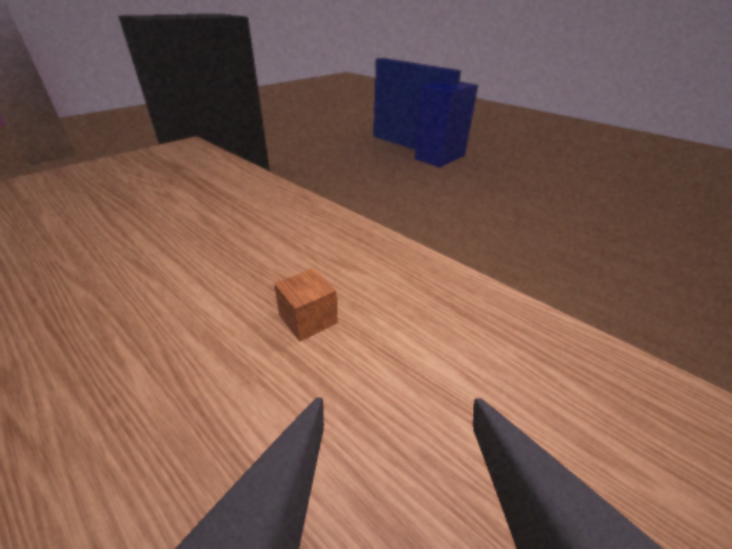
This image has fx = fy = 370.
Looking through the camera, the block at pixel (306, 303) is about 37.8 centimeters away.
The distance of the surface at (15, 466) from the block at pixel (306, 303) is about 26.3 centimeters.
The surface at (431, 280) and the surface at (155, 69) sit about 184.0 centimeters from each other.
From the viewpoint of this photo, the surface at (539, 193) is 249.1 centimeters away.
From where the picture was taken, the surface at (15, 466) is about 29.3 centimeters away.
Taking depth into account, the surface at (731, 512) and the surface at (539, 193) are 249.4 centimeters apart.
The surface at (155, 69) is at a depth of 168.0 centimeters.
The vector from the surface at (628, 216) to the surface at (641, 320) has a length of 101.7 centimeters.
